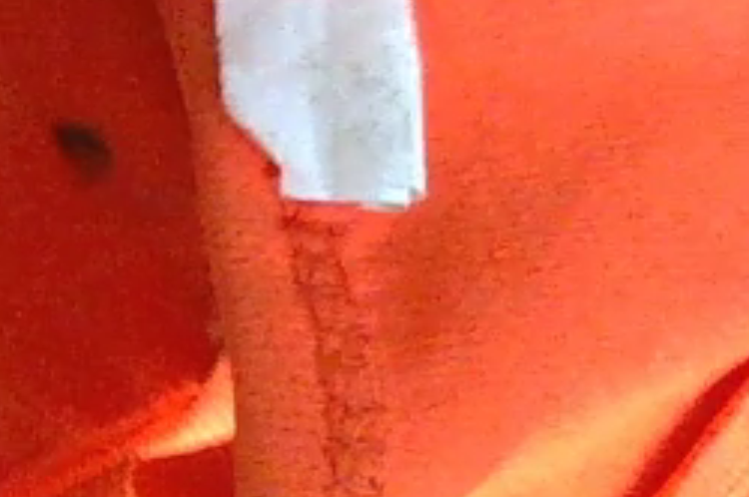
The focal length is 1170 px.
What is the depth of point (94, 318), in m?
0.11
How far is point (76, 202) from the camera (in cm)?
11.2
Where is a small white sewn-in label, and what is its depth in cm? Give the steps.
Pixel: (319, 58)
Edges: (218, 73), (421, 55)
Span in the image = sqrt((421 - 218)^2 + (73 - 55)^2) = 204 px
Actual span: about 1.6 cm
Distance = focal length * actual span / span in the image = 1170 * 1.6 / 204 = 9.2 cm
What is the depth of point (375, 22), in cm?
9.4
